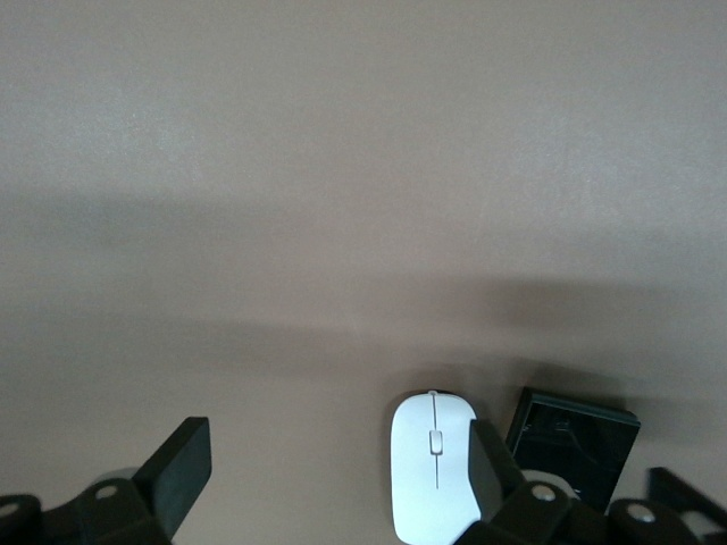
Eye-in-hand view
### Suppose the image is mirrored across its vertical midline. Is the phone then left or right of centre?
left

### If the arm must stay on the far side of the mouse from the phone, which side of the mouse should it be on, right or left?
left

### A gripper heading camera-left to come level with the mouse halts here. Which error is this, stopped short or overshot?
overshot

